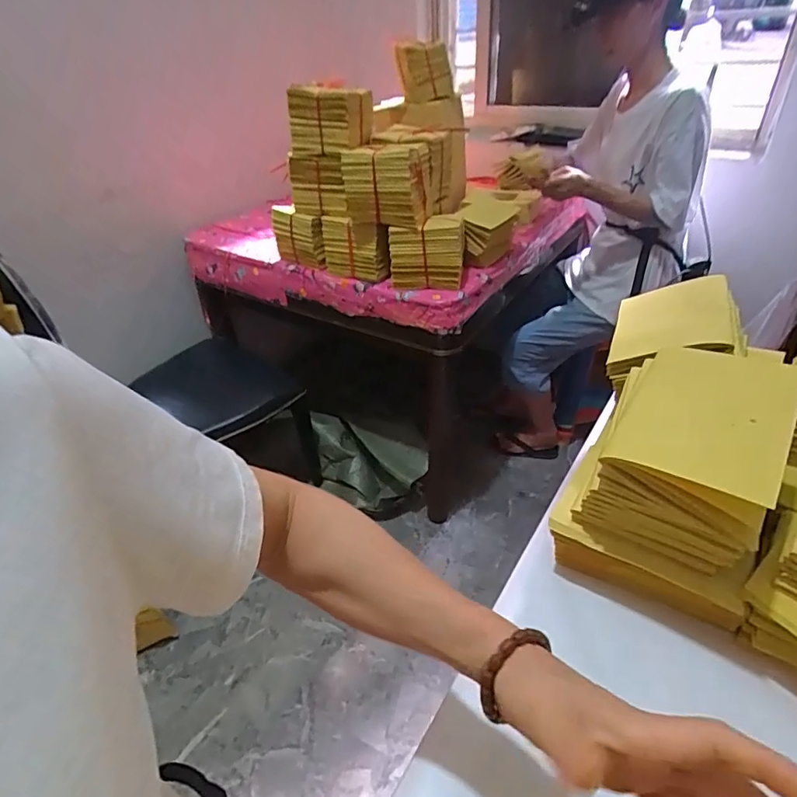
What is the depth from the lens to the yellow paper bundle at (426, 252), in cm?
121.2
